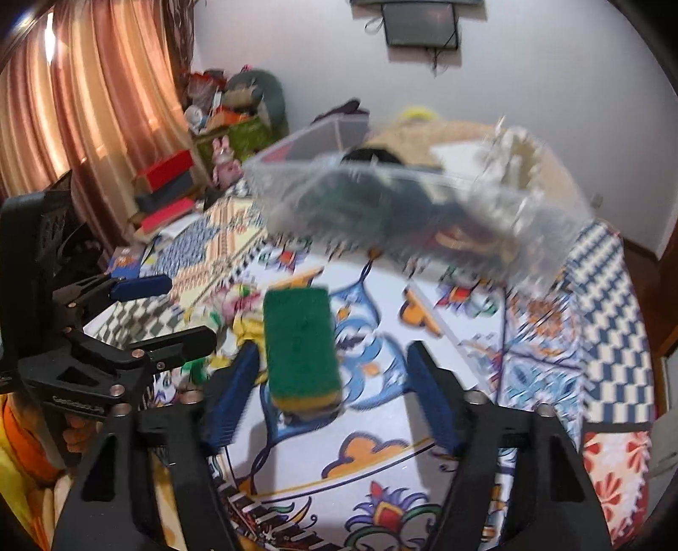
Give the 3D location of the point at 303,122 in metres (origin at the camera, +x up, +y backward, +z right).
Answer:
(1.105, -1.580, -0.194)

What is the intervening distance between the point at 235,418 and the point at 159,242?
0.86m

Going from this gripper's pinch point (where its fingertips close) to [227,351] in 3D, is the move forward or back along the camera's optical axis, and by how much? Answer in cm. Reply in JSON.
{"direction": "forward", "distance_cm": 2.0}

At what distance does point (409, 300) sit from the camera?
0.16 m

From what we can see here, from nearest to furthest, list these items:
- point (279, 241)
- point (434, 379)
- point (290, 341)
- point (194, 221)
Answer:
point (434, 379) → point (290, 341) → point (279, 241) → point (194, 221)

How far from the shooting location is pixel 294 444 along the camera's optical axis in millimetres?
110

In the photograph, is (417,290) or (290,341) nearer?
(290,341)

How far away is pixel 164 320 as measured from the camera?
0.19 meters

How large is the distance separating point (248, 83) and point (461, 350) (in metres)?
1.95

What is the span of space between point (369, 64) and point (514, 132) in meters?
1.55

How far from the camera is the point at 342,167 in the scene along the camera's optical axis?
15.1 cm

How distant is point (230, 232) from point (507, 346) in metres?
0.27

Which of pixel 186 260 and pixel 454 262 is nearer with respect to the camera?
pixel 454 262

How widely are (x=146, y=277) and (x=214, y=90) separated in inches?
77.77

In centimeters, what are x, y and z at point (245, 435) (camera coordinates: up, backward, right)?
(-8.1, -11.6, -4.5)

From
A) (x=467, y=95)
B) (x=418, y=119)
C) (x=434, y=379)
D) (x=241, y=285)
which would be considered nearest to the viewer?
(x=434, y=379)

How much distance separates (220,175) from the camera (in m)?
1.01

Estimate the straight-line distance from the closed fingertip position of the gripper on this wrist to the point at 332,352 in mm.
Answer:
13

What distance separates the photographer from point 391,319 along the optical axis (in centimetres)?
15.4

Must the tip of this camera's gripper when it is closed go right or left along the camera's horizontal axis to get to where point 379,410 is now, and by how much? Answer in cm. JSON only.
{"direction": "right", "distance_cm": 2.2}

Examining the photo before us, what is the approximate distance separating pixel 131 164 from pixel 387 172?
1820mm

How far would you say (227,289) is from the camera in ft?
0.66

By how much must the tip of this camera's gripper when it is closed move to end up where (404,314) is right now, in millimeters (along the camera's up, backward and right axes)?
(16, -26, 44)

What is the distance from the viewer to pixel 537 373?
107 mm

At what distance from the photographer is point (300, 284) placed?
18.9 cm

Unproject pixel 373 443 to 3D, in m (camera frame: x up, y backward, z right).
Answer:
(-0.076, -0.105, 0.019)

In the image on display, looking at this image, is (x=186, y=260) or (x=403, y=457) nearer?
(x=403, y=457)
